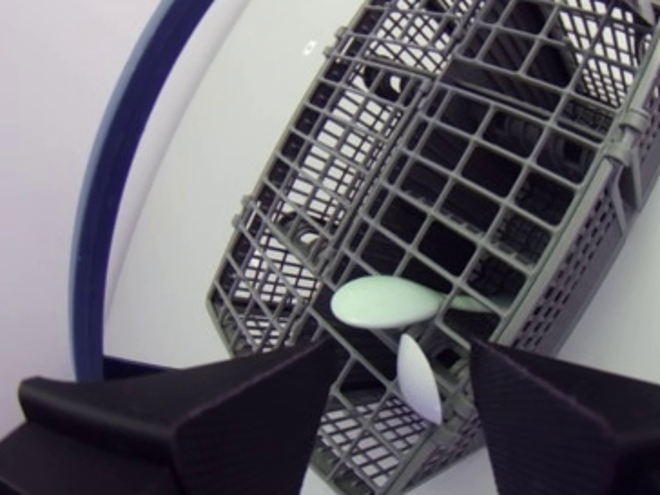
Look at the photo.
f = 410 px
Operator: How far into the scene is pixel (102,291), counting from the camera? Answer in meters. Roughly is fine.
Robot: 0.10 meters
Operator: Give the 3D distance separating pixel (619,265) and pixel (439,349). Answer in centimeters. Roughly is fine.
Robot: 13 centimeters
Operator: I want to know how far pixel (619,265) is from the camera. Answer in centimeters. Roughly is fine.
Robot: 18 centimeters
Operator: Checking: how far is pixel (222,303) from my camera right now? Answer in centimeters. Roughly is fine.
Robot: 21 centimeters
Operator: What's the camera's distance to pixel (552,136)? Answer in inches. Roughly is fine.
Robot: 4 inches
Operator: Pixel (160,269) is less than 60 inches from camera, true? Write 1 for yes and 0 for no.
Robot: 1
